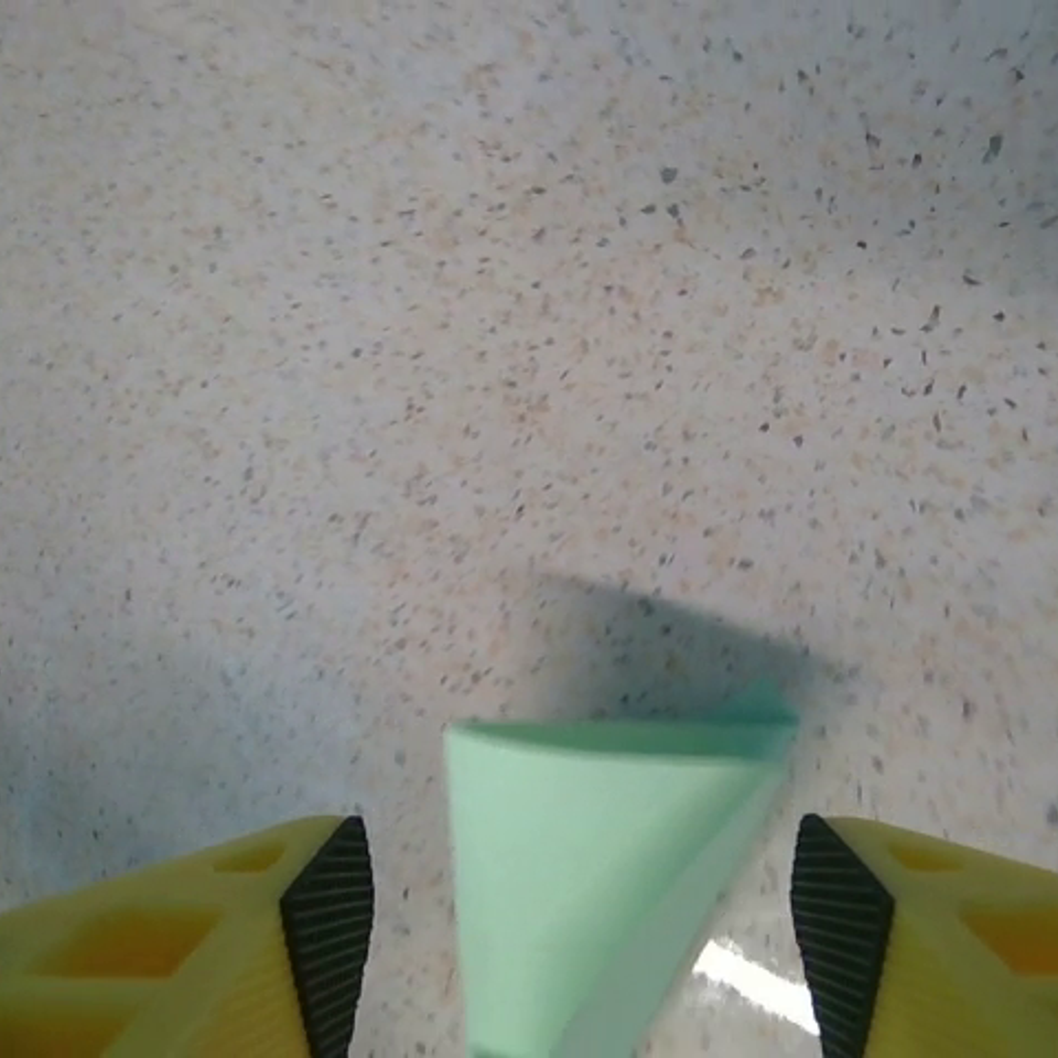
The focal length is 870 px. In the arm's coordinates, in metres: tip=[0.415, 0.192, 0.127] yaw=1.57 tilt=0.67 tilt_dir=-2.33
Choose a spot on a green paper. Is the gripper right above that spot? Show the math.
Green paper: at (602, 836)
Spot straight below the gripper: (840, 682)
Error right in the picture ~ -0.043 m
Error up in the picture ~ -0.031 m
Picture right, in the arm's axes = (cos(yaw), sin(yaw)) = (cos(1.57), sin(1.57)) = (0.001, 1.000)
Picture up, in the arm's axes = (-sin(yaw), cos(yaw)) = (-1.000, 0.001)
Move = error right * picture right + error up * picture up = -0.043 * (0.001, 1.000) + (-0.031) * (-1.000, 0.001) = (0.031, -0.043) m
New position = tip + move = (0.415, 0.192) + (0.031, -0.043) = (0.446, 0.149) m
Length of the move = sqrt(0.031**2 + (-0.043)**2) = 0.053 m
Lined up (within 0.02 m)? 0.053 >= 0.02, so no
